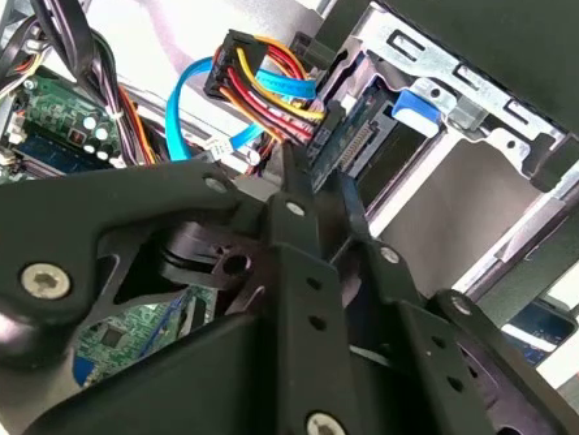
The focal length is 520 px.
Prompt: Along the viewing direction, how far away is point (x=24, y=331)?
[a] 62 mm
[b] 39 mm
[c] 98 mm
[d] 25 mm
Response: a

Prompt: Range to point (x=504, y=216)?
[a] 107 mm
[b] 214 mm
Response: b

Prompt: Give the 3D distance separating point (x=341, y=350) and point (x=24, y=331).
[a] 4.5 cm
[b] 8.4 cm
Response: a

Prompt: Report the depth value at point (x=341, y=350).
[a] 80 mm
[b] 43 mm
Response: a

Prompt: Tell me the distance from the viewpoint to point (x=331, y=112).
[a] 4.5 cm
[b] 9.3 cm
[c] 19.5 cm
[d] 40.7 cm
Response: c

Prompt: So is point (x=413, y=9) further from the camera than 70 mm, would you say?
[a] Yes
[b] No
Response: a

